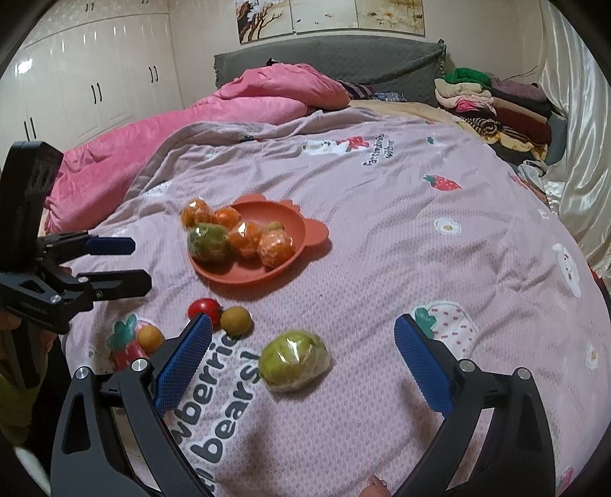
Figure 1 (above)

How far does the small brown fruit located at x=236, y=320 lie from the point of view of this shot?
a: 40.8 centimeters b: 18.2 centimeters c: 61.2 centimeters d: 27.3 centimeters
b
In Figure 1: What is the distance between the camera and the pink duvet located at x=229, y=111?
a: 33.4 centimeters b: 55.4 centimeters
b
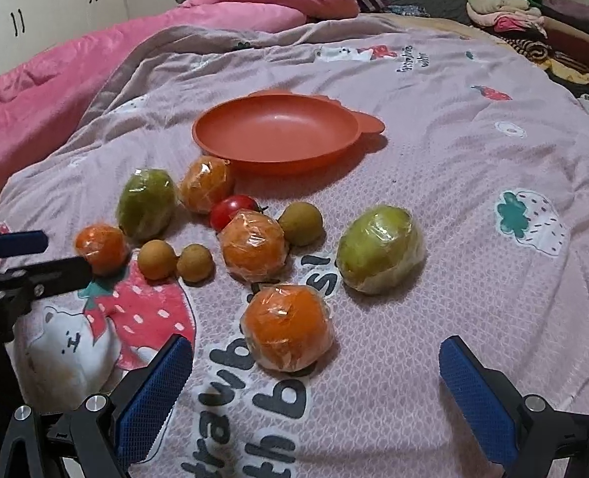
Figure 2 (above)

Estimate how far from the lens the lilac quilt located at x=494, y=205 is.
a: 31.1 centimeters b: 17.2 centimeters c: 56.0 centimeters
b
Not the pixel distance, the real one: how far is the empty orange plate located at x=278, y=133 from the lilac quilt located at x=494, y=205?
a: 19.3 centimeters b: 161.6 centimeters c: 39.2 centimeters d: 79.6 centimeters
a
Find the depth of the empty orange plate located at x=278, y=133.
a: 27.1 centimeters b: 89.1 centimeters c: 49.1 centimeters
a
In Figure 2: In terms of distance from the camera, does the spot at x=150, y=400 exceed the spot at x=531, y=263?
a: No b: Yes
a
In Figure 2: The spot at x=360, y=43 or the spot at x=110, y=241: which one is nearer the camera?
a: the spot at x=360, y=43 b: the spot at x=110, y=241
b
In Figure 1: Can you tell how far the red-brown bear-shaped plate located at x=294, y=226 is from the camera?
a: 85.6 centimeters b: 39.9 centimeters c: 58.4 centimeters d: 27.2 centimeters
d
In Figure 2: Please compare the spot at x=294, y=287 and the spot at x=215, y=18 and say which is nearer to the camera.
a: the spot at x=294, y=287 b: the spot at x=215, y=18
a
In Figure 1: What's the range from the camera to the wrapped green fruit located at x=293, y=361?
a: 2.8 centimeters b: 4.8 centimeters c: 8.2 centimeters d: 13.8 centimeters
d
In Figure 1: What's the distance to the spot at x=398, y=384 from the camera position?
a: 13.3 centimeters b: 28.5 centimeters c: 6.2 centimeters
a
